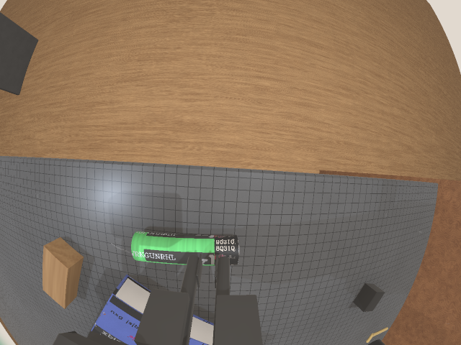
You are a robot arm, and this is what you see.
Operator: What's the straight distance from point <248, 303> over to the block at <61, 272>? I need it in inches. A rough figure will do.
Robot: Close to 6 inches.
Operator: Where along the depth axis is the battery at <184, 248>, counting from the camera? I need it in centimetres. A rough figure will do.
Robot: Roughly 11 centimetres from the viewpoint.
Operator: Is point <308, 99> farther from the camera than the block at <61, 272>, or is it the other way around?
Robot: Point <308, 99> is farther.
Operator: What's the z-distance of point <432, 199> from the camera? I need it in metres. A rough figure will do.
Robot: About 0.15 metres.
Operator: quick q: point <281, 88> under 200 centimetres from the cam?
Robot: Yes.
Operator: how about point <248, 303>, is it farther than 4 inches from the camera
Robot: No.
